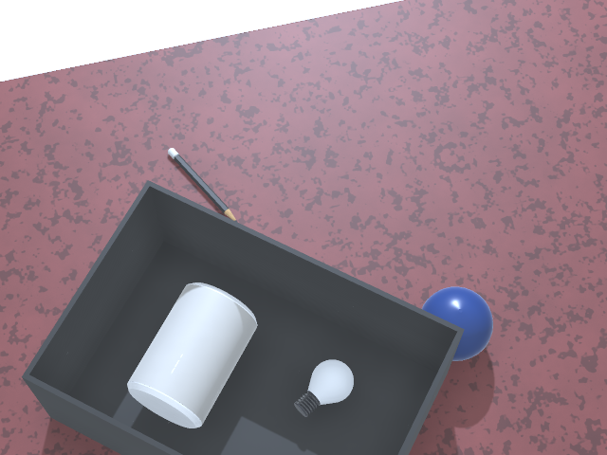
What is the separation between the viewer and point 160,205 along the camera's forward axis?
102.5 cm

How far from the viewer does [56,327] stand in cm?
94.3

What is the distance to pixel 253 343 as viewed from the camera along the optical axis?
1.061 m

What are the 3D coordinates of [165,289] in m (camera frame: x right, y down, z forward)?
(-0.130, 0.058, 1.083)

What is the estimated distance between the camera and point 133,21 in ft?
7.466

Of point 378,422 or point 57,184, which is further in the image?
point 57,184

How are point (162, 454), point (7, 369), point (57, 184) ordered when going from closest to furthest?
point (162, 454)
point (7, 369)
point (57, 184)

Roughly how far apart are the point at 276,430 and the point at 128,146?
327mm

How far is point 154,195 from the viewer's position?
1.012 m

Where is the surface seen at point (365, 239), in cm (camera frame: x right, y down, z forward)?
(6.0, 1.1, 110.9)

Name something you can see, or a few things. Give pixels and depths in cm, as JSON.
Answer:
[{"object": "pencil", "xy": [200, 183], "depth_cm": 112.6}, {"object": "can", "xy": [193, 354], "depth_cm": 97.9}]

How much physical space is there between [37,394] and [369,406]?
29.2 cm

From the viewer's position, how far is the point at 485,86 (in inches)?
46.54

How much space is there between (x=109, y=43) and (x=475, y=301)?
55.60 inches

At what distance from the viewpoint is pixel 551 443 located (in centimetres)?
102.6

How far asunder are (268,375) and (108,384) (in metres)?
0.145

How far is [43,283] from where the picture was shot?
1.088 m

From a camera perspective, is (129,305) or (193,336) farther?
(129,305)
